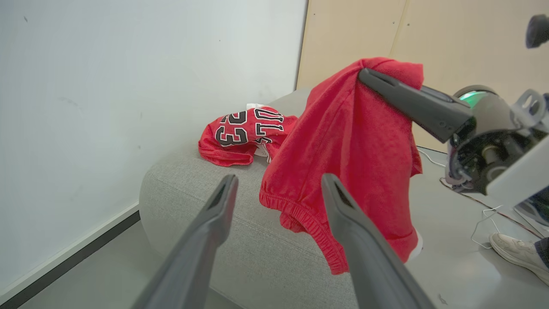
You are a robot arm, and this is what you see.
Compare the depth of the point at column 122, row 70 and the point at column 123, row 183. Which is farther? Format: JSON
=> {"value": "point at column 123, row 183"}
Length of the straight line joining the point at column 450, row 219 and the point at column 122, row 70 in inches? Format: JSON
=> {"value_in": 51.7}
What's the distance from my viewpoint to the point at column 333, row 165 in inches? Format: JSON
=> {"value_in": 7.7}
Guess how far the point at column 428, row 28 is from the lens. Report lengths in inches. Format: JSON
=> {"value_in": 42.4}
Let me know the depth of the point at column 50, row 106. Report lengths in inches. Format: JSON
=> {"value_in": 17.0}
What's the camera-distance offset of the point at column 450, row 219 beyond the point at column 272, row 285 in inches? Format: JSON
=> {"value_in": 21.0}
